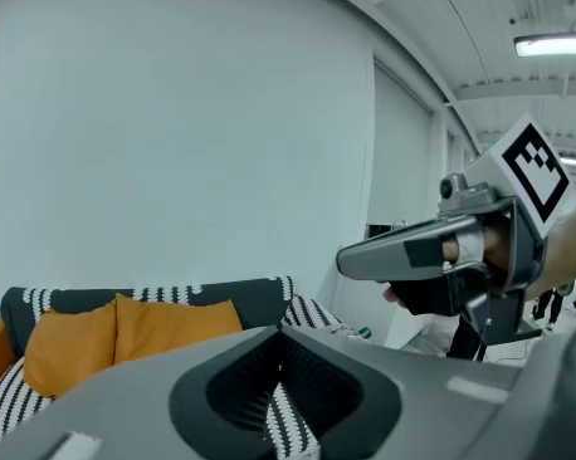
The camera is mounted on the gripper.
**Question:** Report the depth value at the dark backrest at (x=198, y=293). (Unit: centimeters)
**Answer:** 77.7

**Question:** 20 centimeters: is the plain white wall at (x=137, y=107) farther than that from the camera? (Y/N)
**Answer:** Y

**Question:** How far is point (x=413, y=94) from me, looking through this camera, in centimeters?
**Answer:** 180.0

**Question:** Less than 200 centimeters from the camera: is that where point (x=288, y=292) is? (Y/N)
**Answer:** Y

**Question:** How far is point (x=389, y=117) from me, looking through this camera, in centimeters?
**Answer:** 156.9

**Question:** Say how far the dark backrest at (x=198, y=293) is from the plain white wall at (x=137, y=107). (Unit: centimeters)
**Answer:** 85.3

